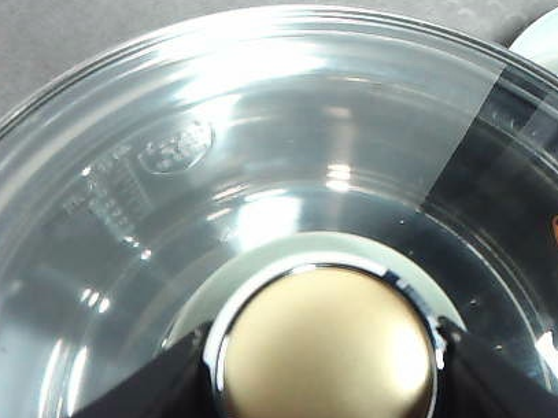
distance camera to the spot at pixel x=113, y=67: 19.6 centimeters
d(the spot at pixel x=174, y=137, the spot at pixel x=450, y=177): 9.2 centimeters
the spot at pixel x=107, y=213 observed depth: 20.6 centimeters
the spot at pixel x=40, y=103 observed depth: 19.3 centimeters
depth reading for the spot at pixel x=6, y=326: 19.6 centimeters
